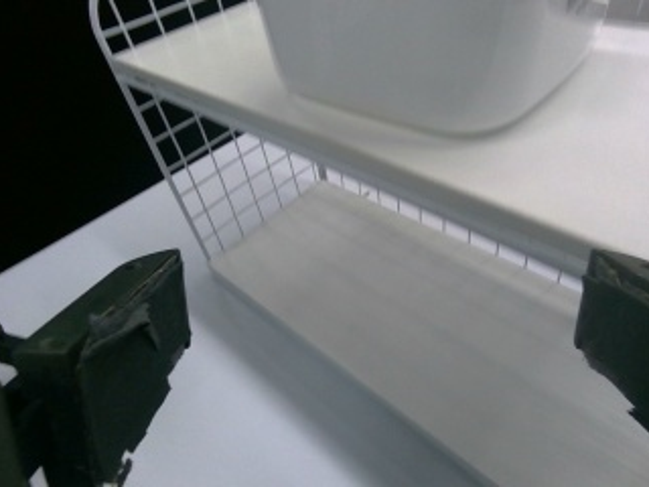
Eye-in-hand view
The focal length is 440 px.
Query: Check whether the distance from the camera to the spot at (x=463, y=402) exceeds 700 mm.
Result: No
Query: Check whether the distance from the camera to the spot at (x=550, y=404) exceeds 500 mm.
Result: No
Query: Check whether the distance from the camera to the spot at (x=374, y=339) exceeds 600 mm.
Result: No
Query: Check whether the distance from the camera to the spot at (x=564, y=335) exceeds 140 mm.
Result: Yes
